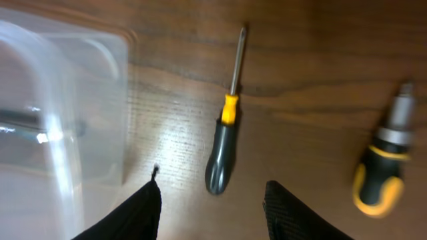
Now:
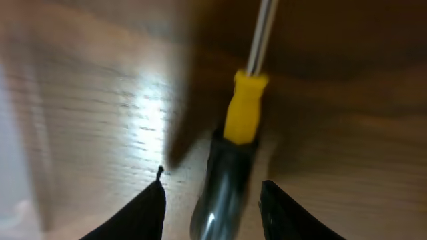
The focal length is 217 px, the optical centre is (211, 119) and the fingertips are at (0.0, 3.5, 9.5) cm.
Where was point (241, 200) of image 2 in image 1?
[232, 151]
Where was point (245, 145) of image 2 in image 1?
[231, 125]
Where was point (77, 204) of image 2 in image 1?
[143, 165]
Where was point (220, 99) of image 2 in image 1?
[220, 105]
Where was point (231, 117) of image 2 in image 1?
[224, 112]
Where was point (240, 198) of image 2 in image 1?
[232, 150]
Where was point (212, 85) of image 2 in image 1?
[216, 99]
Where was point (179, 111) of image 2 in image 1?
[201, 111]
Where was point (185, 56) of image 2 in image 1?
[205, 86]
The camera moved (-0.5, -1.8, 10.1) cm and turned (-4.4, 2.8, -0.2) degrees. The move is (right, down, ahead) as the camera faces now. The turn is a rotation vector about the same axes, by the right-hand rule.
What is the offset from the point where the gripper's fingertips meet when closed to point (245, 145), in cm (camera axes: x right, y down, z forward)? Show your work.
Same point in image 1: (231, 125)
Lens distortion: small
With the camera's turn undone = (231, 125) rotated by (4.4, -2.8, 0.2) degrees = (220, 108)
Parallax in y = 108 - 145 = -37 px
Pixels from centre = 108 - 119 = -11 px
Depth = (focal length * move down - pixels from centre * move ahead) / parallax = (217 * (-1.8) - (-11) * 10.1) / (-37) = (-390.6 - (-111.1)) / (-37) = -279.5 / (-37) = 7.6 cm
Right of the camera = (x - centre x) * depth / focal length = (245 - 211) * 7.6 / 217 = 1.2 cm
Down from the camera = (y - centre y) * depth / focal length = (145 - 119) * 7.6 / 217 = 0.9 cm
From the fingertips = (right, down, depth) - fingertips = (1.2, 0.9, 7.6) - (0.0, 3.5, 9.5) = (1.2, -2.6, -1.9) cm
If I closed now, would that point be between the fingertips? no
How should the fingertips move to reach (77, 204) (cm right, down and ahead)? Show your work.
Same point in image 1: (143, 165)
Lens distortion: small
With the camera's turn undone = (143, 165) rotated by (4.4, -2.8, 0.2) degrees = (132, 148)
Parallax in y = 148 - 204 = -56 px
Pixels from centre = 148 - 119 = 29 px
Depth = (focal length * move down - pixels from centre * move ahead) / parallax = (217 * (-1.8) - 29 * 10.1) / (-56) = (-390.6 - 292.9) / (-56) = -683.5 / (-56) = 12.2 cm
Right of the camera = (x - centre x) * depth / focal length = (77 - 211) * 12.2 / 217 = -7.5 cm
Down from the camera = (y - centre y) * depth / focal length = (204 - 119) * 12.2 / 217 = 4.8 cm
From the fingertips = (right, down, depth) - fingertips = (-7.5, 4.8, 12.2) - (0.0, 3.5, 9.5) = (-7.5, 1.3, 2.7) cm
If I closed now, would that point be between the fingertips? no
